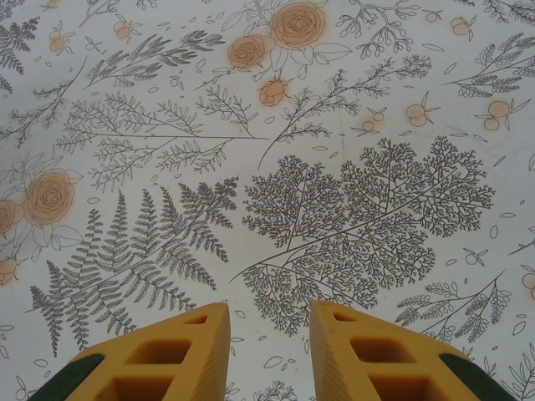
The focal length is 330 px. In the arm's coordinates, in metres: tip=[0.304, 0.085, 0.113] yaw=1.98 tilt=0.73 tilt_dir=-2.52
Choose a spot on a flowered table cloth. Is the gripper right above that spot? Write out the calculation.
Flowered table cloth: at (266, 158)
Where the gripper would land: (303, 301)
Gap right in the picture ≈ -0.020 m
Gap up in the picture ≈ 0.089 m
Picture right, in the arm's axes = (cos(yaw), sin(yaw)) = (cos(1.98), sin(1.98)) = (-0.398, 0.917)
Picture up, in the arm's axes = (-sin(yaw), cos(yaw)) = (-0.917, -0.398)
Move = gap right × picture right + gap up × picture up = -0.020 × (-0.398, 0.917) + 0.089 × (-0.917, -0.398) = (-0.074, -0.054) m
Target = tip + move = (0.304, 0.085) + (-0.074, -0.054) = (0.230, 0.031) m
Length of the move = √((-0.074)² + (-0.054)²) = 0.092 m
Lined up (within 0.02 m)? 0.092 ≥ 0.02, so no
